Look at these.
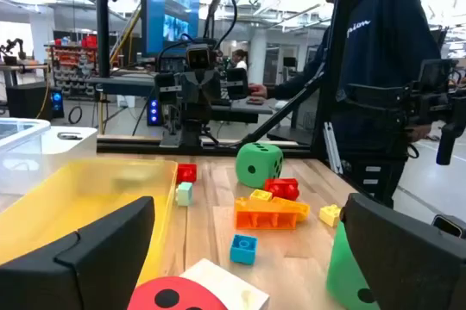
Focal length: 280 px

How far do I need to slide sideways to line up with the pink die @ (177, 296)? Left 4.2 centimetres.
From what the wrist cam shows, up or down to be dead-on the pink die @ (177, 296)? Down.
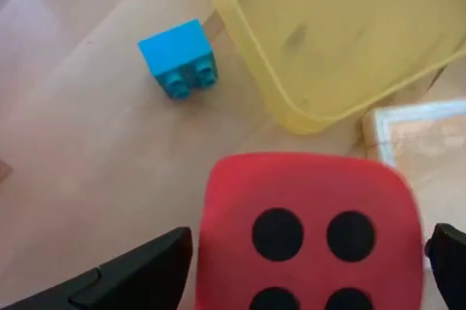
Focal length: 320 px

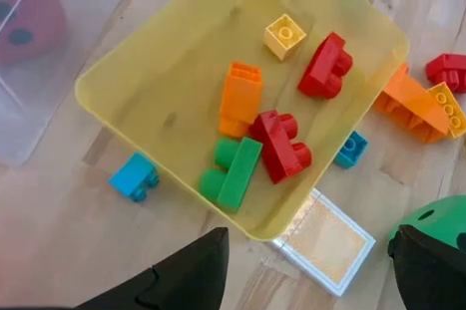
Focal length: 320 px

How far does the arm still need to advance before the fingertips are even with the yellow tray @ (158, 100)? 21.8 centimetres.
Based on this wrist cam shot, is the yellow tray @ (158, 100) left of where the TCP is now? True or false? True.
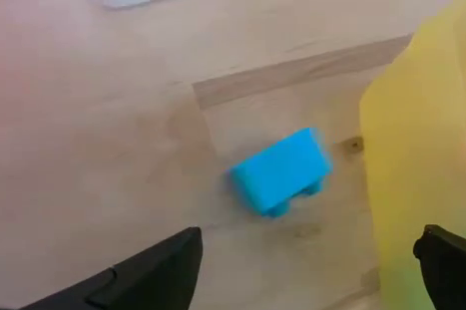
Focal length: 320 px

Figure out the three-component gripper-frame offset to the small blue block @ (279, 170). Left 1.0 centimetres, then up 2.0 centimetres, then forward 1.3 centimetres.
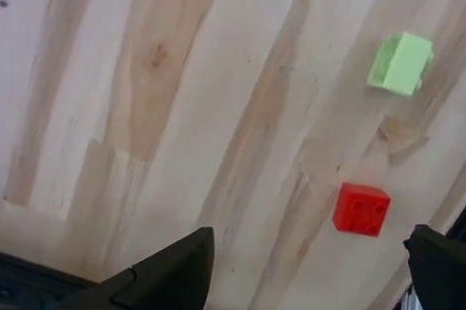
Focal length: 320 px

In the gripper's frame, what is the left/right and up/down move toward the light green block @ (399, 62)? Right 5.8 centimetres, then up 5.8 centimetres.
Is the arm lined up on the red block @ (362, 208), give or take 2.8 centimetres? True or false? False.
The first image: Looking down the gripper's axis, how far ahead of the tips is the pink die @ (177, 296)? 5.5 centimetres.
